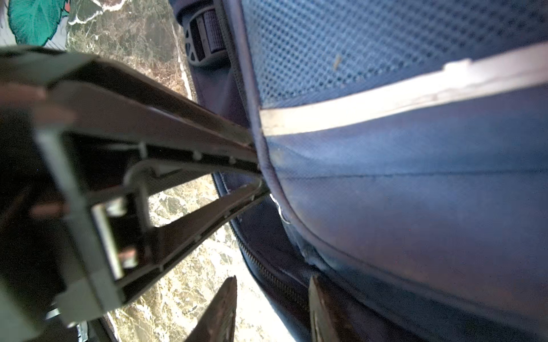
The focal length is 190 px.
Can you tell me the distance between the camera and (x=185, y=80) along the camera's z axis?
0.639ft

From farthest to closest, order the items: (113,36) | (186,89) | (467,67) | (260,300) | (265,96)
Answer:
(113,36)
(186,89)
(260,300)
(265,96)
(467,67)

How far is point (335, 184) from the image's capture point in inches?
2.84

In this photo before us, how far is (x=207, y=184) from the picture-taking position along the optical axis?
0.592 feet

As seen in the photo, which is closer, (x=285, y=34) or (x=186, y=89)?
(x=285, y=34)

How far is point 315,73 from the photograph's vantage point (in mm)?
61

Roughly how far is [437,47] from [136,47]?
12.03 inches

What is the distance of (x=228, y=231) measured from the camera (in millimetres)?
169

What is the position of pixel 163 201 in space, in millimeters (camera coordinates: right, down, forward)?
(-119, 26, 212)

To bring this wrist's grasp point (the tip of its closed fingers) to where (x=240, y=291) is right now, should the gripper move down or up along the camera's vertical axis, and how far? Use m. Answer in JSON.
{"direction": "down", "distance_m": 0.040}

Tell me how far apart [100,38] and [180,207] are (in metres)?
0.282

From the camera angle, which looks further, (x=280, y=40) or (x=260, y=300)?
(x=260, y=300)

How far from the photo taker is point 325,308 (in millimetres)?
71

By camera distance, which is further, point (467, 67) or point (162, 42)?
point (162, 42)

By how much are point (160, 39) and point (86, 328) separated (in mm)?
396

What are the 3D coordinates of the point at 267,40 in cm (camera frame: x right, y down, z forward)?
(-0.1, -4.4, 6.7)

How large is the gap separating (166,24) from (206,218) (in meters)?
0.229

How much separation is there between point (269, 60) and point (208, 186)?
13.4 cm

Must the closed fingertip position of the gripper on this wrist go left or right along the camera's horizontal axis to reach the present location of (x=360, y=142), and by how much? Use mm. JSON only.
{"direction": "right", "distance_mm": 29}

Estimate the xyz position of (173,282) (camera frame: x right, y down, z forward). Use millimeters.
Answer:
(-105, 106, 206)

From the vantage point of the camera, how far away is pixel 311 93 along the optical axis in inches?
2.48

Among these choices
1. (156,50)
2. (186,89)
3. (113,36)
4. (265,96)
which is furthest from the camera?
(113,36)

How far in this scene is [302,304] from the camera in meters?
0.100

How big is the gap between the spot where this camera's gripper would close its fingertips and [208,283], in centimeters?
11.3

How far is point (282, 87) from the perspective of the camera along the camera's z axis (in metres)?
0.067

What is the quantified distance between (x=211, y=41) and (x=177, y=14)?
35 mm

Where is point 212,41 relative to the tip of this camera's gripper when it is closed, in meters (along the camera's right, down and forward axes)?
(-0.035, -0.128, 0.023)
